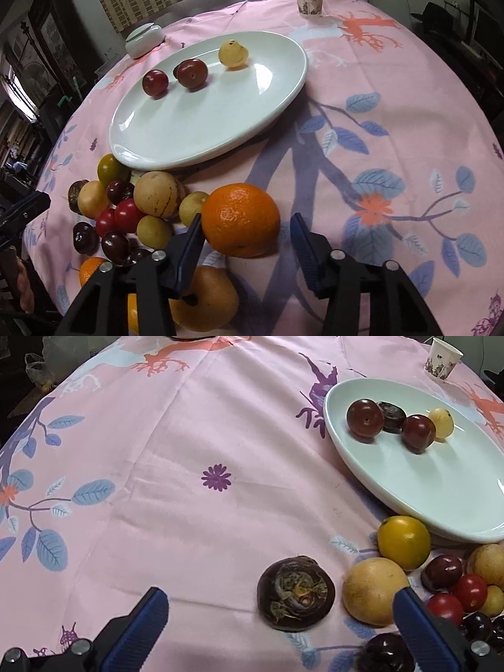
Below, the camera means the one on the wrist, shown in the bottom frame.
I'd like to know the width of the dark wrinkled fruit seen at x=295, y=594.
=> 4.7cm
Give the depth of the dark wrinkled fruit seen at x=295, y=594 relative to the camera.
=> 15.2cm
